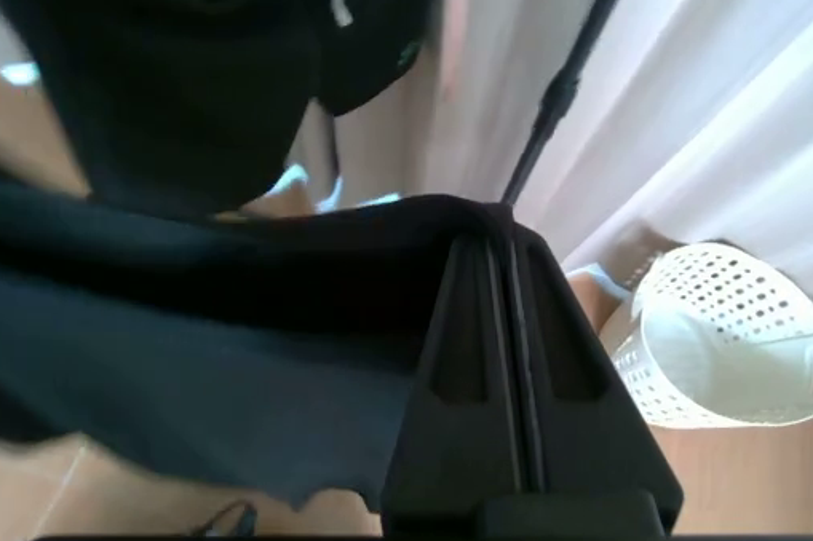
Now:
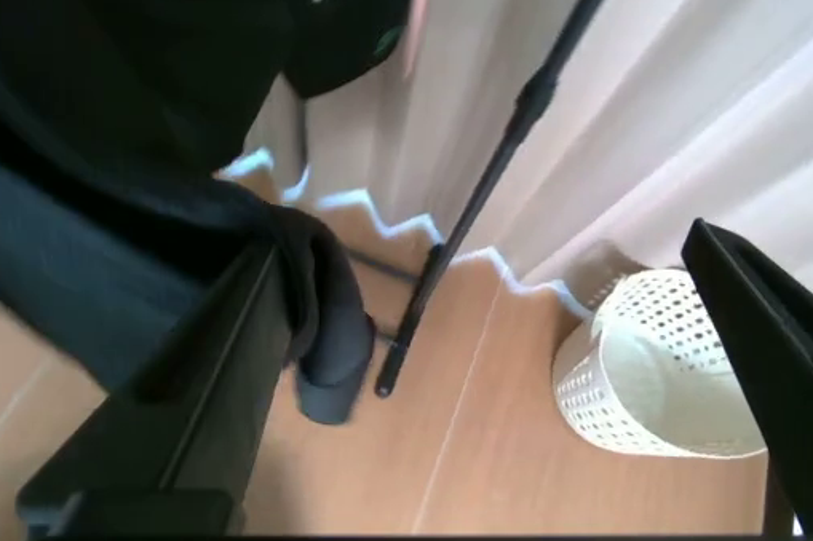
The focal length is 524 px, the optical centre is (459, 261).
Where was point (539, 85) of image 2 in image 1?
[561, 84]
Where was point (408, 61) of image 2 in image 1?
[429, 69]
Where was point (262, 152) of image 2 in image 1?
[296, 168]
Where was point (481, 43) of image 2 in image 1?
[498, 44]
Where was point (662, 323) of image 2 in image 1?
[701, 297]
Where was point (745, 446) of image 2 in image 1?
[797, 411]
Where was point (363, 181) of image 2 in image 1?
[394, 187]
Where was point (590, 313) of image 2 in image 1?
[628, 293]
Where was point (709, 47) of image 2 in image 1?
[725, 23]
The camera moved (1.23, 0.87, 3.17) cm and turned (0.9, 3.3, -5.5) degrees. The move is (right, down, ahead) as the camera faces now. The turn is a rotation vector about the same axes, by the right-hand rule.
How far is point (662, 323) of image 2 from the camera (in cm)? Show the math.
Match in image 1: (701, 297)
Lens distortion: small
With the camera's turn undone = (701, 297) rotated by (-0.9, -3.3, 5.5) degrees = (661, 325)
Shift in y = 325 − 323 = 2 px, too small to triangulate
Depth ≈ 130.1 cm
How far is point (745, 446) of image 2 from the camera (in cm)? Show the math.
Match in image 1: (797, 411)
Lens distortion: small
With the camera's turn undone = (797, 411) rotated by (-0.9, -3.3, 5.5) degrees = (742, 444)
Shift in x = 742 − 745 = -3 px, too small to triangulate
Depth ≈ 103.0 cm
